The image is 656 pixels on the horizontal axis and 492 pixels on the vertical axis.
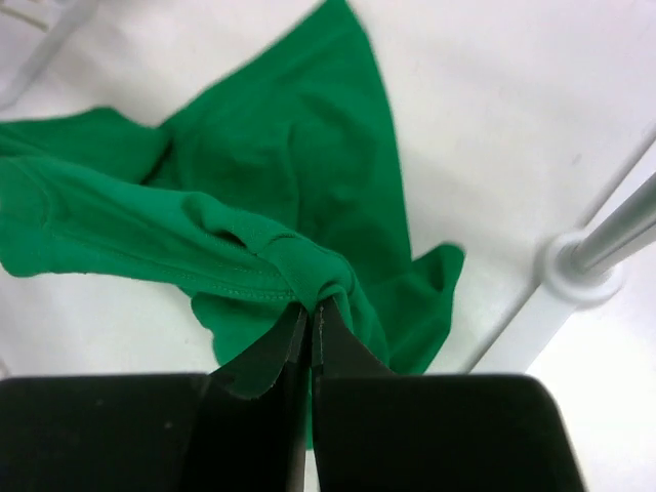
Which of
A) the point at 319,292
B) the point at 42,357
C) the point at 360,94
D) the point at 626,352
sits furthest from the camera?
the point at 42,357

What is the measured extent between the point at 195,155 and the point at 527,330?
36.7 cm

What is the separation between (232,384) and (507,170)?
1.120 feet

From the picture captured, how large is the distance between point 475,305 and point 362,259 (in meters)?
0.10

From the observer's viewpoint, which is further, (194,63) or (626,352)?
(194,63)

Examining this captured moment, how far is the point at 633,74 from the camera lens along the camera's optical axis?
0.34 m

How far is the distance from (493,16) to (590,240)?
0.26 metres

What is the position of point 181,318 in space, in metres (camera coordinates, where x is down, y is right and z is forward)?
(0.070, -0.149, 0.407)

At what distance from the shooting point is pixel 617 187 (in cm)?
32.0

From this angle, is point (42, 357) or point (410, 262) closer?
point (410, 262)

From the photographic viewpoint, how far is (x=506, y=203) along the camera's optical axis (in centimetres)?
34.4

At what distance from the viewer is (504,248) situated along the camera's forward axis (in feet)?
1.10

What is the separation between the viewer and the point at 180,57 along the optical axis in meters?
0.50

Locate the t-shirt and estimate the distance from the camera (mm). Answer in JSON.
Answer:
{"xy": [298, 154], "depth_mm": 406}

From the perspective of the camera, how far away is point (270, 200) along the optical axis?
40.4 centimetres

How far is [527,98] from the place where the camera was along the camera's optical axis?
0.36 meters

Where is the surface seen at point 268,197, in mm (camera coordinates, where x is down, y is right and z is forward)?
(-52, -62, 406)

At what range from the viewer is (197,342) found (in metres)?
0.40
